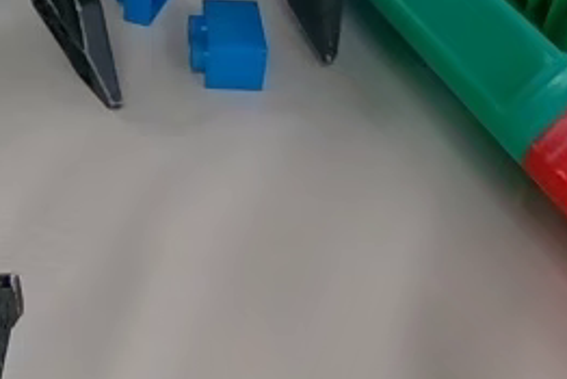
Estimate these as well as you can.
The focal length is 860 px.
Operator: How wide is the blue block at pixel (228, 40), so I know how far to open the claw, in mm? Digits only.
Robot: 26
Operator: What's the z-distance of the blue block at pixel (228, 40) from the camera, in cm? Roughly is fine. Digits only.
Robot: 27
